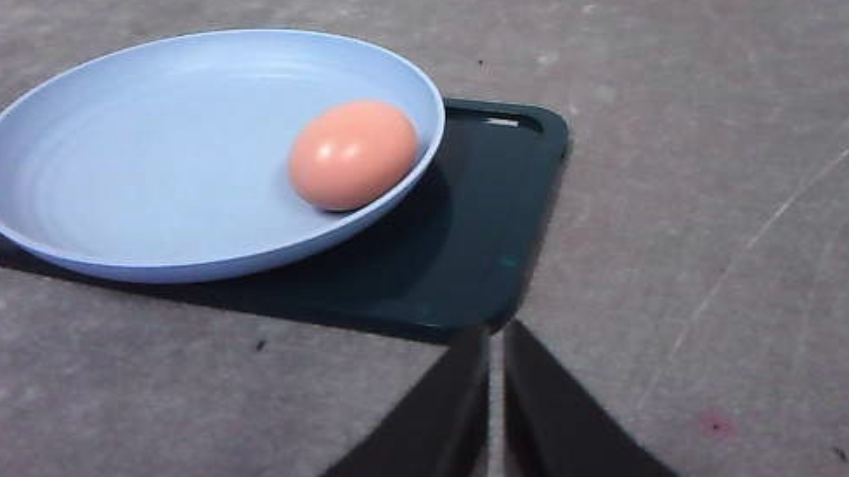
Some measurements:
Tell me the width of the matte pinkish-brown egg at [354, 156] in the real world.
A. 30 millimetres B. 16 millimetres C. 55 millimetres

C

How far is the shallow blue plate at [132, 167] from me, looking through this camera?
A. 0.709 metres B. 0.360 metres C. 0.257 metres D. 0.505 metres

B

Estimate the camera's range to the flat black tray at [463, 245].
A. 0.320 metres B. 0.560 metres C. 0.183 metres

A

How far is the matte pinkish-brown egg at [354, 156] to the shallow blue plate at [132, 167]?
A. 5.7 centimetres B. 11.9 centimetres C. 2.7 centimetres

B

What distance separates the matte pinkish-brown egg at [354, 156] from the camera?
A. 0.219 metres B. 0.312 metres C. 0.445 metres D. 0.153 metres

B

